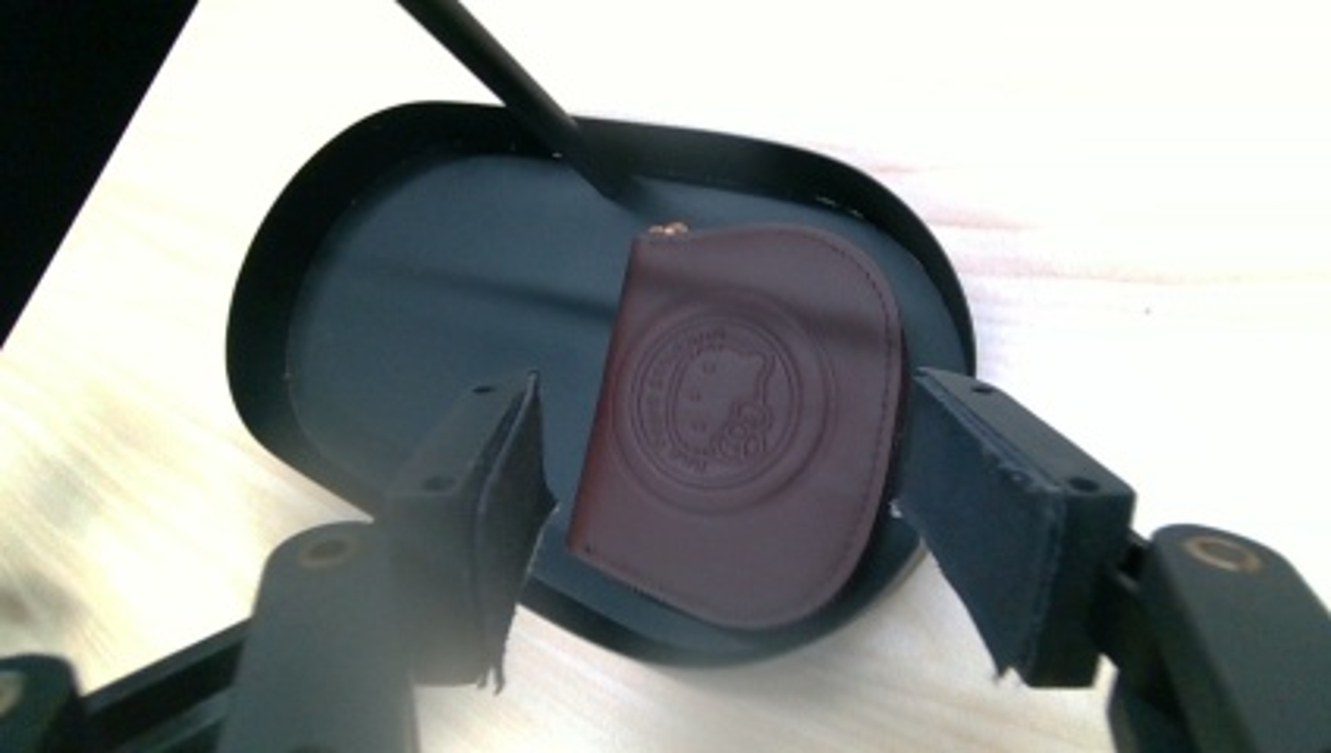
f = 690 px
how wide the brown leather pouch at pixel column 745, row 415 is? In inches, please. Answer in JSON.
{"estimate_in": 3.2}
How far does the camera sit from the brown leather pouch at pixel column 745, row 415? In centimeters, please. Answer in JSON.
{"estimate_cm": 18.1}
